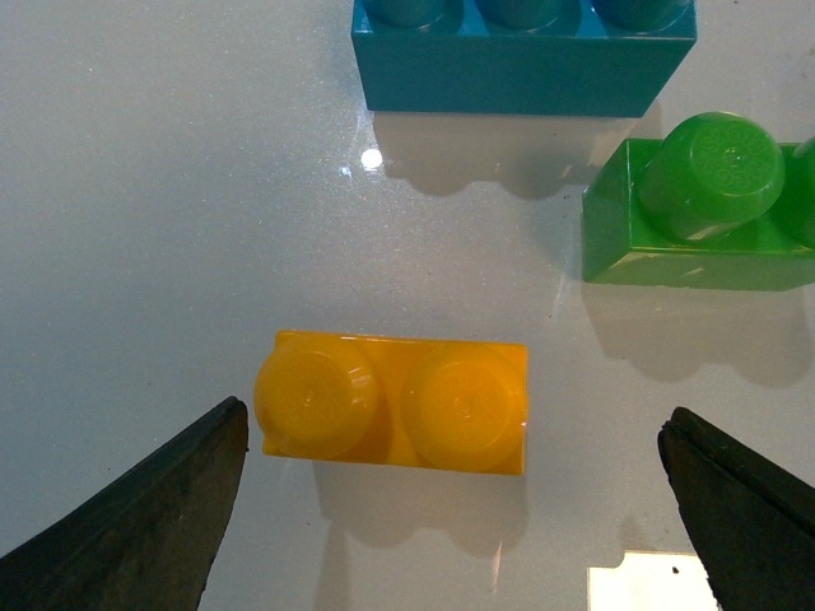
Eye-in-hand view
The side offset from the fingertips to the yellow block at [437, 404] works out to 3 mm to the left.
Relative to the camera, the yellow block at [437, 404] sits at a depth of 99 mm.
According to the wrist camera, the yellow block at [437, 404] sits relative to the claw's center line at 4 mm up.
